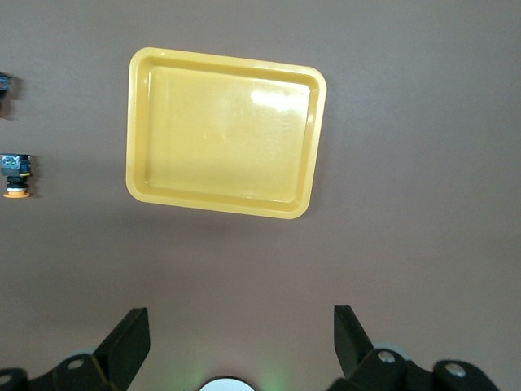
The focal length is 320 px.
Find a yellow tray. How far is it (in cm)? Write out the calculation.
Position in the image: (225, 128)
Endpoints: (128, 122), (317, 145)
Size in the image = √((317 − 128)² + (145 − 122)²) = 190 px
Physical size ≈ 32.9 cm
Depth = focal length × physical size / size in the image = 320 × 32.9 / 190 = 55.4 cm
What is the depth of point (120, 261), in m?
0.624
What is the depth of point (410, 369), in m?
0.102
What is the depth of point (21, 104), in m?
0.565
